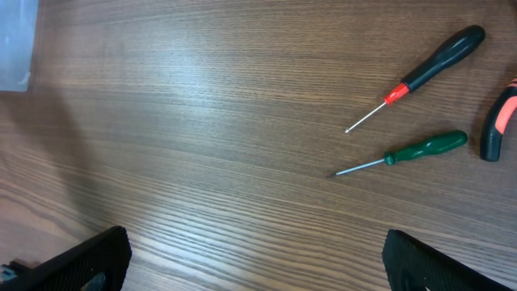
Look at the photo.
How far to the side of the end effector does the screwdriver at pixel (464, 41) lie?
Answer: right: 189 mm
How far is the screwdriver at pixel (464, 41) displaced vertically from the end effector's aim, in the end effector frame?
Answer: up: 58 mm
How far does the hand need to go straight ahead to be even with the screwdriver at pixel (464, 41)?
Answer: 185 mm
